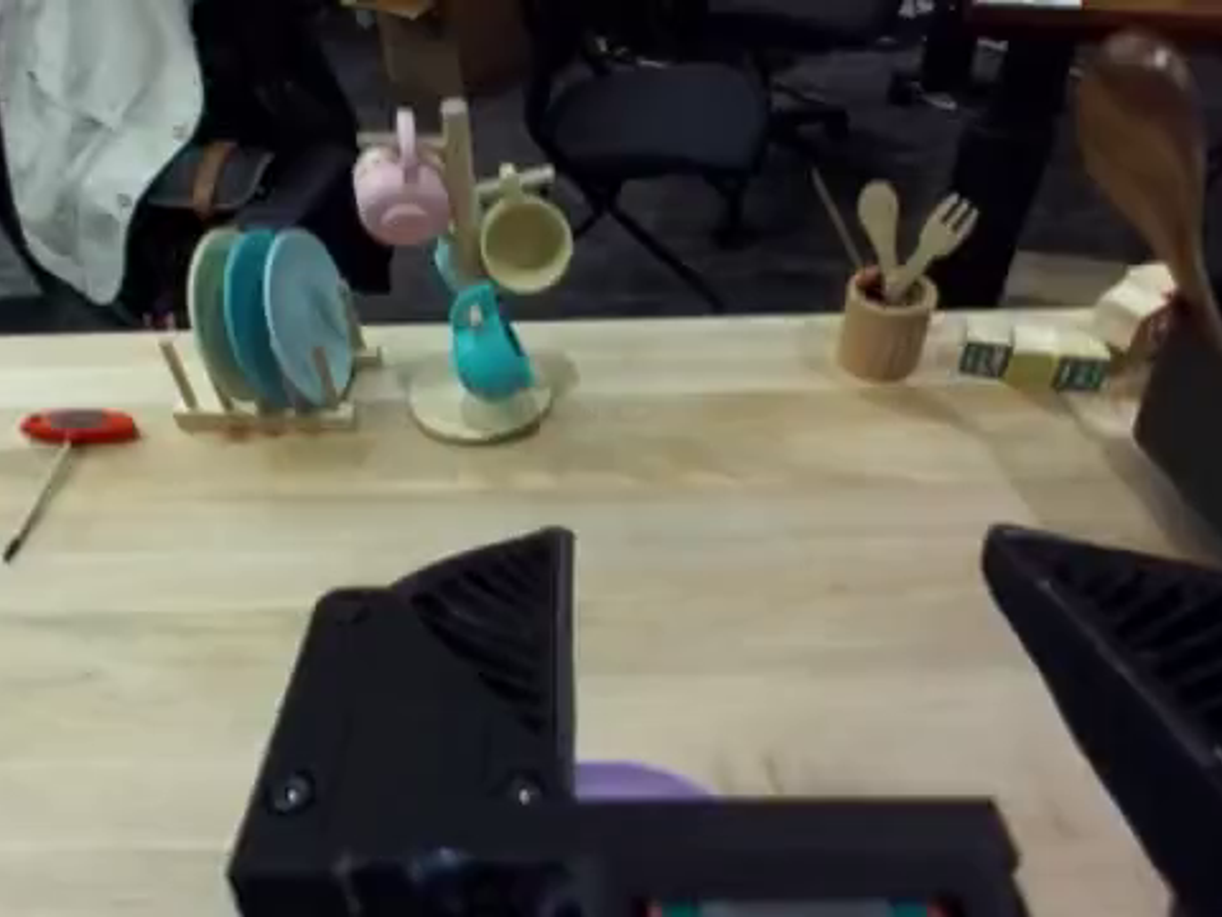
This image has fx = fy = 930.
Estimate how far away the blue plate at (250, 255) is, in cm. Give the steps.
Physical size ≈ 10.9 cm
Opposite edges: (245, 233), (261, 403)
Size in the image = √((261 - 245)² + (403 - 233)²) = 171 px
Distance = focal length × physical size / size in the image = 930 × 10.9 / 171 = 59.3 cm
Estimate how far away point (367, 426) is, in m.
0.65
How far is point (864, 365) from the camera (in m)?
0.65
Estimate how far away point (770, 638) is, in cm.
51.3
